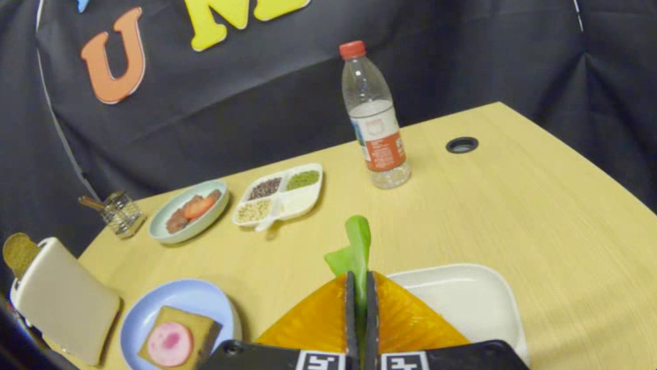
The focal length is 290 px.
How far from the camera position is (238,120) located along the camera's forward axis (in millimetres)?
748

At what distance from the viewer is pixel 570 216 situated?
214 mm

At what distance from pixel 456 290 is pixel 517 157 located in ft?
0.834

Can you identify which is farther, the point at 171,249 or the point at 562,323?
the point at 171,249

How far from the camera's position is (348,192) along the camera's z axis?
1.479 ft

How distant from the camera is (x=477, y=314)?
0.183m

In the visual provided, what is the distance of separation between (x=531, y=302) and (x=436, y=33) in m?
0.685

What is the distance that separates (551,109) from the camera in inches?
24.07

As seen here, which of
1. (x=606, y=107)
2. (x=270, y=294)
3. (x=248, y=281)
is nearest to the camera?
(x=270, y=294)

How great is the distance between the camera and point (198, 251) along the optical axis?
44.7 centimetres

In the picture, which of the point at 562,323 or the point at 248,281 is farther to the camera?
the point at 248,281

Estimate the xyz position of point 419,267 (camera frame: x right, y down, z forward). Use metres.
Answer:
(0.087, 0.096, 0.263)

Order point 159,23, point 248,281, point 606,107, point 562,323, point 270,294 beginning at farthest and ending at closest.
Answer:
point 159,23 > point 606,107 > point 248,281 > point 270,294 > point 562,323

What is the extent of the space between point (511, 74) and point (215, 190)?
32.32 inches

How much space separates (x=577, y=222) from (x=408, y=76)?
0.580 meters

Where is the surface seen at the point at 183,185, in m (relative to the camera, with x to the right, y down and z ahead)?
(-0.494, 0.018, 0.873)

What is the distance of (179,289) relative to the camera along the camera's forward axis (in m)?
0.326

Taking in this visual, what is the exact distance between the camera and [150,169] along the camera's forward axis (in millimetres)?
841

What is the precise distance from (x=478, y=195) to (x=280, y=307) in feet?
0.909

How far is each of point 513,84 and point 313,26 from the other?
1.853 feet

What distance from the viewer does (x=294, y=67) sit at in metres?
0.659

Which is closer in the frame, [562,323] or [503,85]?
[562,323]

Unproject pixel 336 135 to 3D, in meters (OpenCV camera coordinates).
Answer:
(0.021, -0.153, 0.761)
